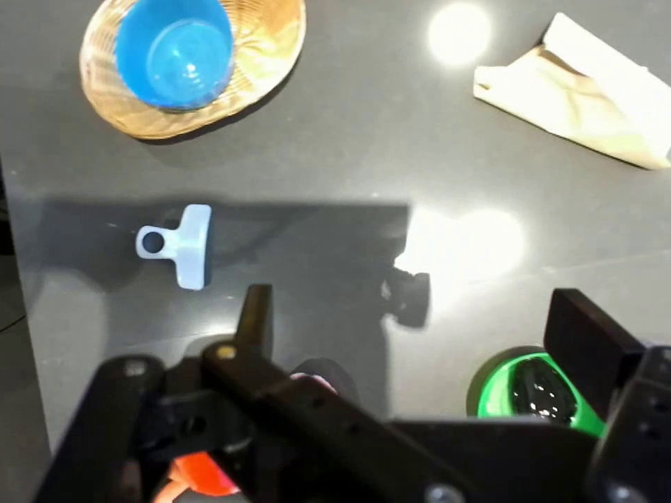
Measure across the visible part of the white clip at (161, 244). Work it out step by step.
Actual span ≈ 7.0 cm
Opposite edges: (136, 242), (207, 248)
Span in pixels = sqrt((207 - 136)^2 + (248 - 242)^2) = 71 px
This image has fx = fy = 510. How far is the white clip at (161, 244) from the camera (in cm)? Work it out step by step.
Distance from the camera = focal length * actual span / span in pixels = 510 * 7.0 / 71 = 50.3 cm
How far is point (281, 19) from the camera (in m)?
0.503
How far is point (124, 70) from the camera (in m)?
0.509
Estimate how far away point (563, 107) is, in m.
0.479
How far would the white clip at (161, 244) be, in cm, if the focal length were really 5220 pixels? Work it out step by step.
Distance from the camera = focal length * actual span / span in pixels = 5220 * 7.0 / 71 = 514.6 cm
